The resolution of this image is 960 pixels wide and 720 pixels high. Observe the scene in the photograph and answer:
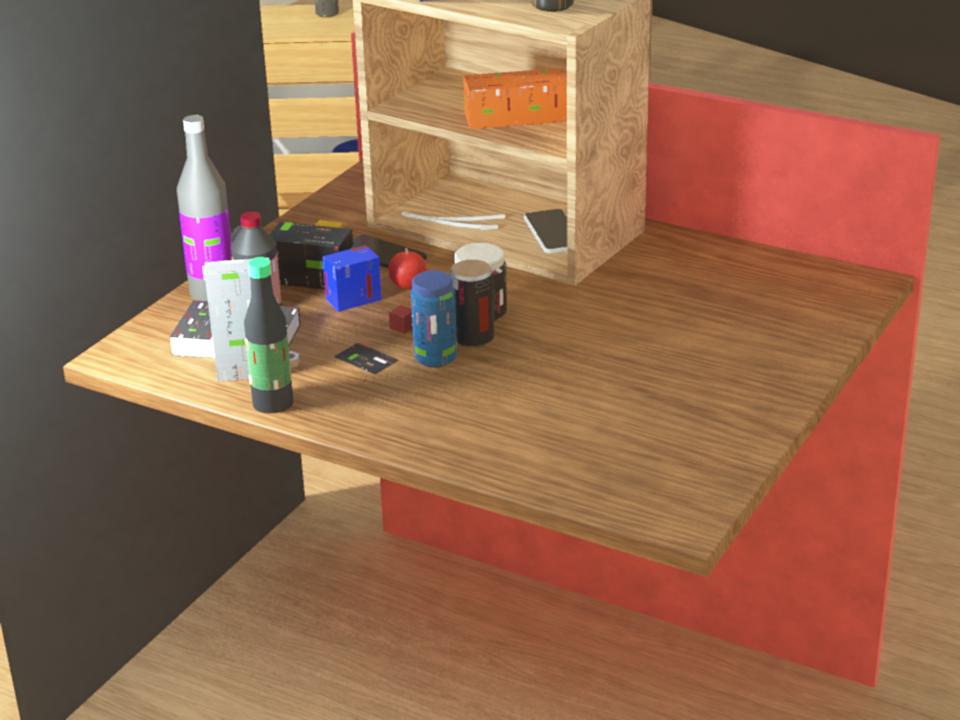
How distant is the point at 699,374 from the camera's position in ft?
8.708

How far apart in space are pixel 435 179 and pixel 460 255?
0.478 meters

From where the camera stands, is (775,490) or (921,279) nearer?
(921,279)

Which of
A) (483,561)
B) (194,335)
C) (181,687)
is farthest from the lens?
(483,561)

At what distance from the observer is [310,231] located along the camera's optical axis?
9.556 feet

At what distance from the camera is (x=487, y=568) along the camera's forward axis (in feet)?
12.077

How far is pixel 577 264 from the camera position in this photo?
2889 mm

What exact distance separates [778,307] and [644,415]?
1.270ft

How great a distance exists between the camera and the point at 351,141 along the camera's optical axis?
15.850 ft

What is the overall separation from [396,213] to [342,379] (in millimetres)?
532

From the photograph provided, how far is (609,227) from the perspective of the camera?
2.950 meters

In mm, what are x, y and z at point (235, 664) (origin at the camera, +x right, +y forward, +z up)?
(-470, 3442, -585)

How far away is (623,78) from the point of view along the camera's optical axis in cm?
285.1

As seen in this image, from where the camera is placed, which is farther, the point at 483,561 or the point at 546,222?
the point at 483,561

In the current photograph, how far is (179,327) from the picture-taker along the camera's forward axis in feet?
9.025

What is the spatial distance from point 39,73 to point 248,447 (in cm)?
104.9

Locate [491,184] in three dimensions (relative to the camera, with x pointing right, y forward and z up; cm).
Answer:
(2.1, 320.5, 31.4)

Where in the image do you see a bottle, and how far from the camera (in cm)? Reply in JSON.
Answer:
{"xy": [202, 210], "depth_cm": 280.4}
